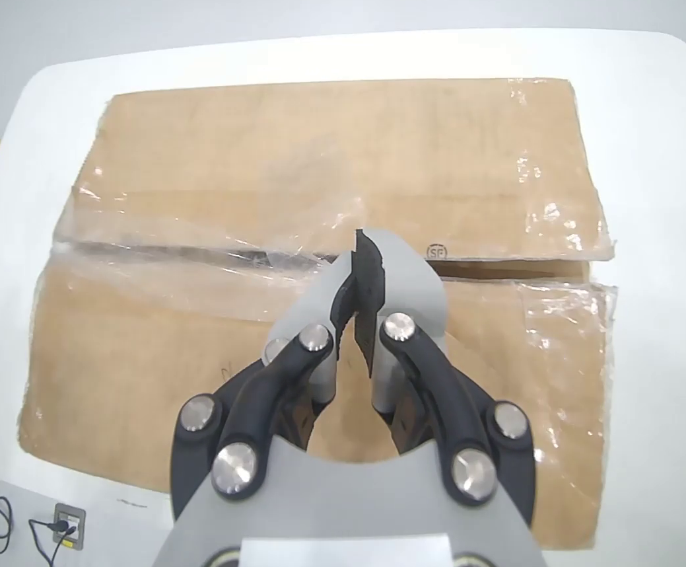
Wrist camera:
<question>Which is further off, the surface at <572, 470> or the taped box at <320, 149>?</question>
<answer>The taped box at <320, 149> is the more distant one.</answer>
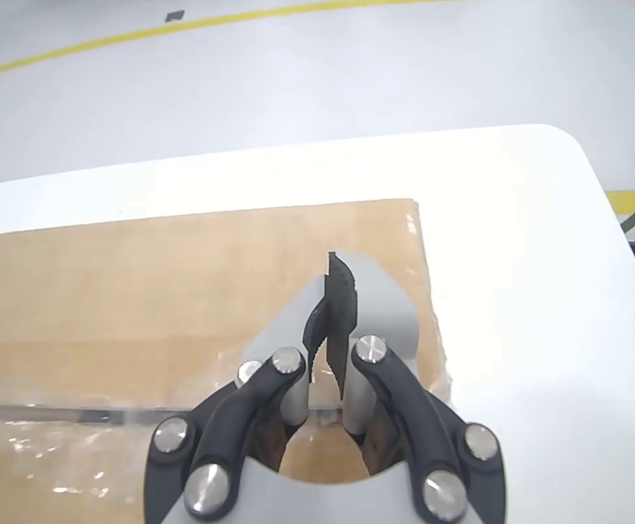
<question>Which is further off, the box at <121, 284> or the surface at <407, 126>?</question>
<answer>The surface at <407, 126> is the more distant one.</answer>
